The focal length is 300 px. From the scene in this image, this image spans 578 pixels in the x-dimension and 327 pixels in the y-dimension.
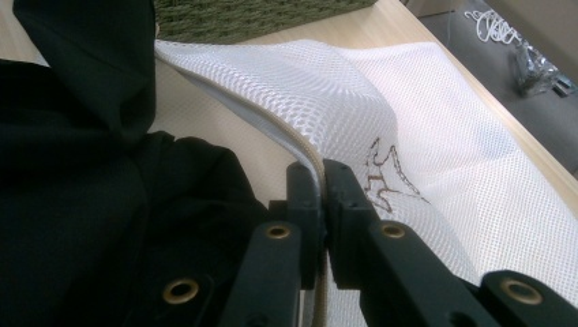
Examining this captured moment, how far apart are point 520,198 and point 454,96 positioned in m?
0.137

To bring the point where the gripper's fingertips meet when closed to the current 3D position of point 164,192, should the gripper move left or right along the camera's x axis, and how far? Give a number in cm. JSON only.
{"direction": "left", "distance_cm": 9.2}

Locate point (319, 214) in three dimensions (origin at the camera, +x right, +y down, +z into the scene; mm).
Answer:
(8, 14, 79)

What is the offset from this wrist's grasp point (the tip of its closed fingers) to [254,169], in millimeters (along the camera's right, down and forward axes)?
(-38, -1, 139)

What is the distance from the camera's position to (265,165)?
25.5cm

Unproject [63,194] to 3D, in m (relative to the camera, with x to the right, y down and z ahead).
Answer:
(-0.104, 0.014, 0.136)

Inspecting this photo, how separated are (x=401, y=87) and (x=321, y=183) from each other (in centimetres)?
29.7

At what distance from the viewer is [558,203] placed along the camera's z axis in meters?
0.321

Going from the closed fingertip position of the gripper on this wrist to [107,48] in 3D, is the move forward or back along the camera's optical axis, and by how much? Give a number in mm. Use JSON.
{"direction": "forward", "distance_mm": 30}

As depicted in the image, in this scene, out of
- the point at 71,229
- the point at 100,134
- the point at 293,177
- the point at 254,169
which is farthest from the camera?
the point at 254,169

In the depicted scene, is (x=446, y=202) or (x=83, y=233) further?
(x=446, y=202)

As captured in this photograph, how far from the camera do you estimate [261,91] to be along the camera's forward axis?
141 millimetres

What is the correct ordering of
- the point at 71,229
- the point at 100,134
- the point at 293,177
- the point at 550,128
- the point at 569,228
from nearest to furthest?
the point at 293,177 → the point at 71,229 → the point at 100,134 → the point at 569,228 → the point at 550,128

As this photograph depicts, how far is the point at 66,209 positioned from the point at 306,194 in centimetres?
11.5

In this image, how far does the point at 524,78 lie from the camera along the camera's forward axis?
5.791ft

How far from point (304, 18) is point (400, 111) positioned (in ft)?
0.509

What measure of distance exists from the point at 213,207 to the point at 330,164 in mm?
127

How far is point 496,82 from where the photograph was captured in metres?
1.724

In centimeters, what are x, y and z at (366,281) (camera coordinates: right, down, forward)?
(1.8, 2.8, 7.0)

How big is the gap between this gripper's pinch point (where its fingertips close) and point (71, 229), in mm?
105

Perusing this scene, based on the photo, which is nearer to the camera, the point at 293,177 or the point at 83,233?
the point at 293,177

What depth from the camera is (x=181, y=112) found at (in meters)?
0.261

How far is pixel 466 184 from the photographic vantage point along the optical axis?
1.003 feet

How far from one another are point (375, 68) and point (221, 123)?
200 millimetres

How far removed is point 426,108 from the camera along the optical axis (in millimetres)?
342

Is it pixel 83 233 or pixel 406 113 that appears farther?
pixel 406 113

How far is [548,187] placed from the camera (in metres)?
0.330
